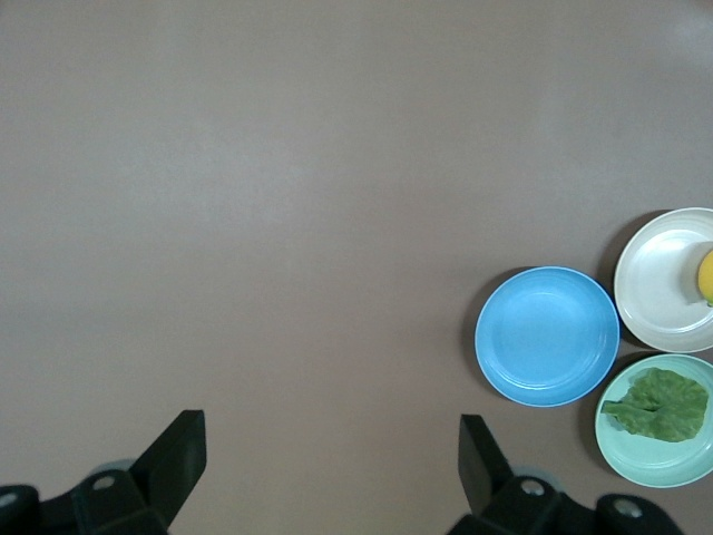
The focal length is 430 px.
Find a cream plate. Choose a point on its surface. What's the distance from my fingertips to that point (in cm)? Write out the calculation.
Where the fingertips would meet: pixel (332, 435), depth: about 16.4 cm
Cream plate: pixel (657, 280), depth: about 58.7 cm
Ahead = object depth - fingertip depth = 58.7 - 16.4 = 42.3 cm
Right of the fingertips: about 41.9 cm
Down from the fingertips: about -5.1 cm
Total distance = sqrt(ahead^2 + right^2 + down^2) = sqrt(42.3^2 + 41.9^2 + (-5.1)^2) = 59.8 cm
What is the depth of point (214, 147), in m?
0.585
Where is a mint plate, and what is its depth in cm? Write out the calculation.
Position in the image: (646, 468)
Opposite edges: (653, 357), (653, 487)
Apparent size = 487 - 357 = 130 px
True size: about 18.9 cm
Distance from the camera = focal length * true size / apparent size = 430 * 18.9 / 130 = 62.5 cm
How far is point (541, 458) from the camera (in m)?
0.632
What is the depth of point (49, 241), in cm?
60.5
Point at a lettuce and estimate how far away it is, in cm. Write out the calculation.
Position in the image: (660, 405)
Opposite edges: (647, 436), (662, 370)
Apparent size = sqrt((662 - 647)^2 + (436 - 370)^2) = 68 px
True size: about 9.7 cm
Distance from the camera = focal length * true size / apparent size = 430 * 9.7 / 68 = 61.3 cm
